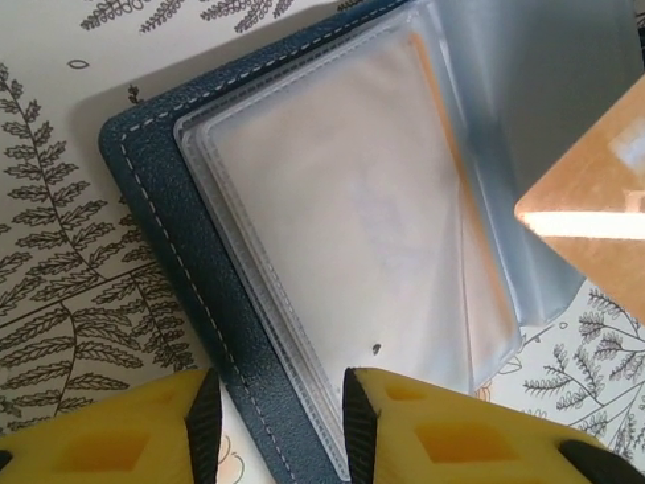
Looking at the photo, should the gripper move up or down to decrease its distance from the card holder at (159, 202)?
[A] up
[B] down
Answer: A
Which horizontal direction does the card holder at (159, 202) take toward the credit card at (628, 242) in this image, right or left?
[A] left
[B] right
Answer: B
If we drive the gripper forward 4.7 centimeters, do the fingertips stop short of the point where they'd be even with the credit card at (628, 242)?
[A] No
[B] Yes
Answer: A
